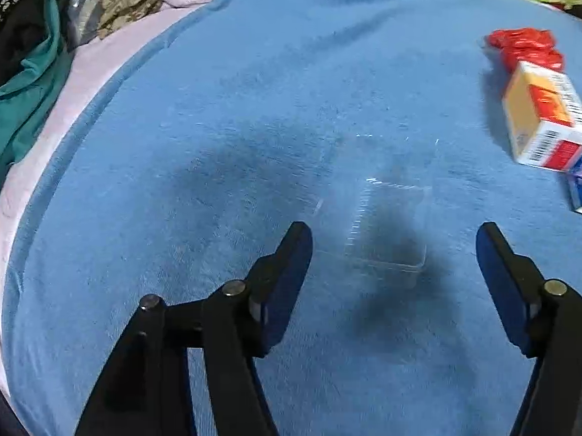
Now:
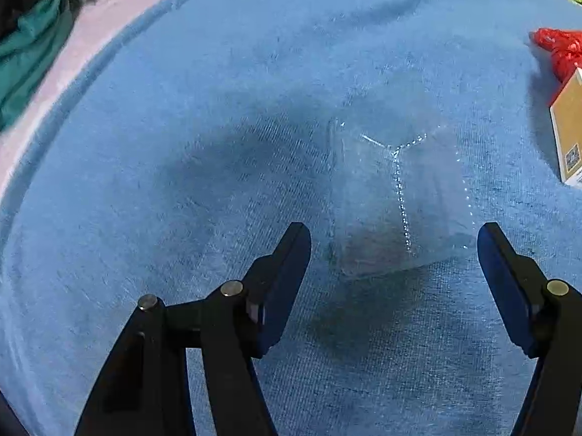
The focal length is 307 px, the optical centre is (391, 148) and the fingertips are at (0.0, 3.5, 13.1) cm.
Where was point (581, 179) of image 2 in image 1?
[531, 156]
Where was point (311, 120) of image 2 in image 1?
[296, 135]
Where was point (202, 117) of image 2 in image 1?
[200, 137]
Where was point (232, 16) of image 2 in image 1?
[219, 49]
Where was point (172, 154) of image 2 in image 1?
[175, 172]
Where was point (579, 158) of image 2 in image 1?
[527, 138]
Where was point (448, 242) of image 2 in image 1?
[426, 231]
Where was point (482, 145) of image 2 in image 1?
[441, 139]
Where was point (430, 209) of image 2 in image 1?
[405, 201]
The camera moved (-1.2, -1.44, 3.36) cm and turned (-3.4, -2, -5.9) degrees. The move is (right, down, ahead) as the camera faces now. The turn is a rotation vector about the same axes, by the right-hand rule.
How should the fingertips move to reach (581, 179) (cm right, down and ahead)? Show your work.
In image 1: (531, 156)
Lens distortion: too large to triangulate
Estimated depth ≈ 17.2 cm
Right of the camera ≈ 12.4 cm
Down from the camera ≈ 2.1 cm
From the fingertips = (right, down, depth) - fingertips = (12.4, 2.1, 17.2) - (0.0, 3.5, 13.1) = (12.4, -1.4, 4.1) cm
Between the fingers? no
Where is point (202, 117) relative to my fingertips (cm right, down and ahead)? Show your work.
In image 1: (200, 137)
Lens distortion: too large to triangulate
Estimated depth ≈ 15.8 cm
Right of the camera ≈ -11.3 cm
Down from the camera ≈ -1.8 cm
From the fingertips = (right, down, depth) - fingertips = (-11.3, -1.8, 15.8) - (0.0, 3.5, 13.1) = (-11.3, -5.3, 2.7) cm
Between the fingers? no
